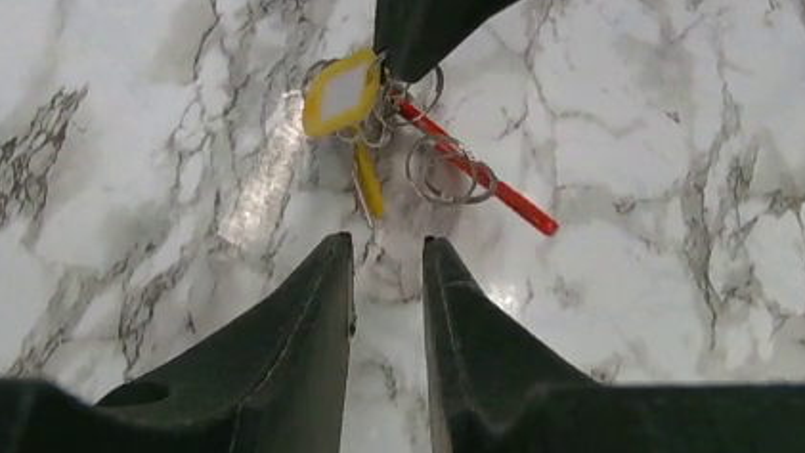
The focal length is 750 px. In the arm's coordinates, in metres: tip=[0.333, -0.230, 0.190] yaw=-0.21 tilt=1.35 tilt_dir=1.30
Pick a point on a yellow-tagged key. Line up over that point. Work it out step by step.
Yellow-tagged key: pixel (343, 94)
Spot straight below the gripper: (290, 397)
Gap right in the image ≈ -0.004 m
Gap up in the image ≈ 0.066 m
Image right, in the arm's axes = (cos(yaw), sin(yaw)) = (cos(-0.21), sin(-0.21)) = (0.978, -0.208)
Image up, in the arm's axes = (-sin(yaw), cos(yaw)) = (0.208, 0.978)
Move = gap right × image right + gap up × image up = -0.004 × (0.978, -0.208) + 0.066 × (0.208, 0.978) = (0.010, 0.065) m
New position = tip + move = (0.333, -0.230) + (0.010, 0.065) = (0.343, -0.165) m
Distance to move = √(0.010² + 0.065²) = 0.066 m
Lined up before moving (within 0.02 m)? 0.066 ≥ 0.02, so no
